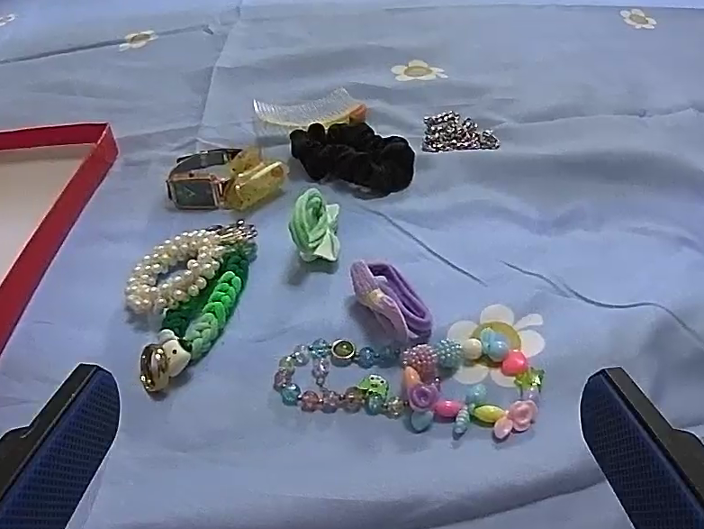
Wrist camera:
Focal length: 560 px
physical length of the black scrunchie = 85 millimeters
